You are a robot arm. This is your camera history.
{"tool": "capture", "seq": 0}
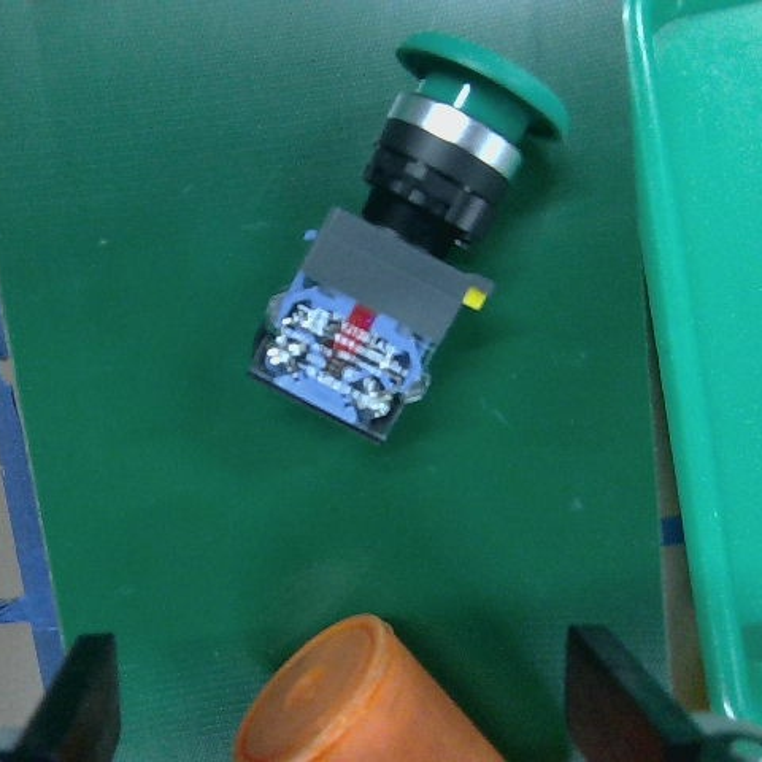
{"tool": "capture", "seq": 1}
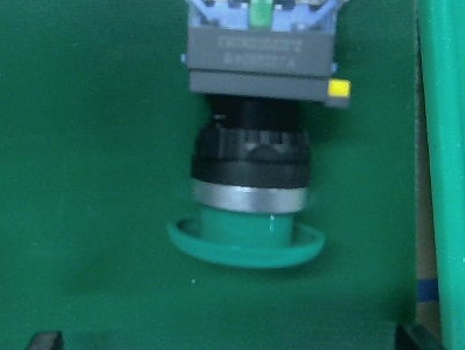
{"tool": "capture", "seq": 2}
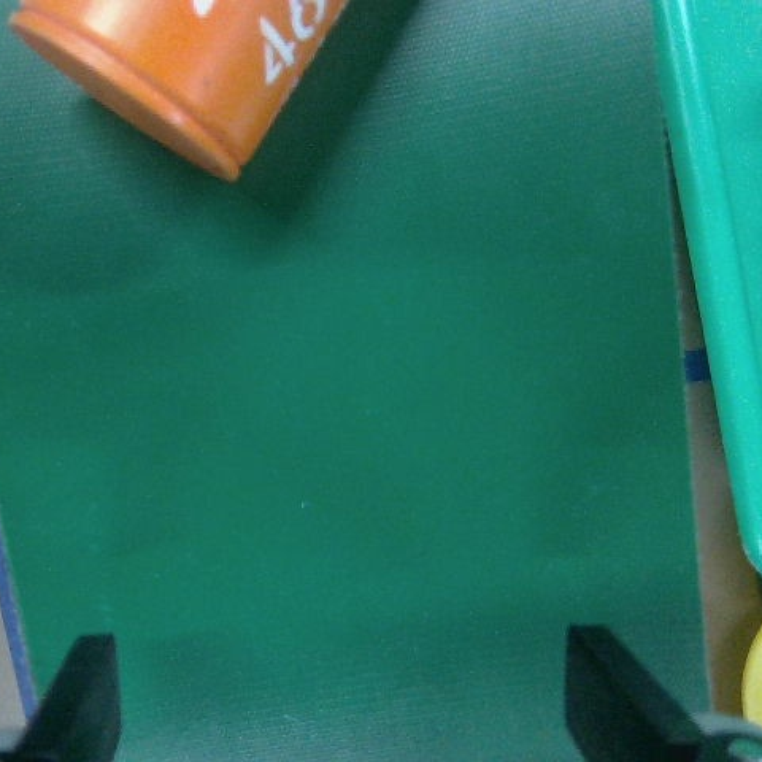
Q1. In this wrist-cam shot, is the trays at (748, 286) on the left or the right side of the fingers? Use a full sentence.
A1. The lateral correction needed for the trays at (748, 286) is to the right.

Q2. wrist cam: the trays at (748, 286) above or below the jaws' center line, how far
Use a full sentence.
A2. For the arm to point straight at the trays at (748, 286), its up/down shift in the gripper's own frame is 79 mm up.

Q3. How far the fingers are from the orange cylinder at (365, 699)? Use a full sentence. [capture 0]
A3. From the fingertips, the distance to the orange cylinder at (365, 699) comes to 13 mm.

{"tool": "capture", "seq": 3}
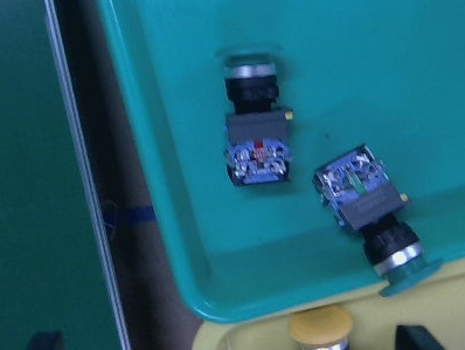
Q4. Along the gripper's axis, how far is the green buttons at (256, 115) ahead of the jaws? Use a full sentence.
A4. Looking down the gripper's axis, the fingertips are behind the green buttons at (256, 115) by 148 mm.

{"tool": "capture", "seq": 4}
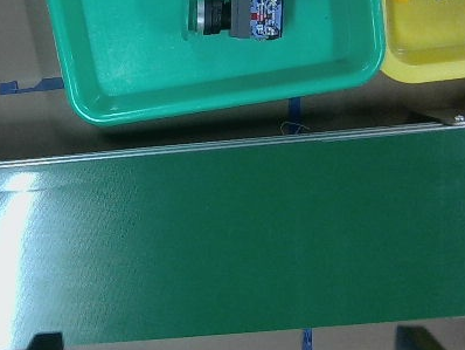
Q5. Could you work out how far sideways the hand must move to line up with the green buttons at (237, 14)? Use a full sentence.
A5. To be in line with the green buttons at (237, 14), the fingertips should slide 27 mm right.

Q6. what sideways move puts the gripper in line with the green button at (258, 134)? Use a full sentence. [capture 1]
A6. Measured sideways from the fingers, the position of the green button at (258, 134) is 5 mm right.

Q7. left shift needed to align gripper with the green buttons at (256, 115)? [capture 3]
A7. No

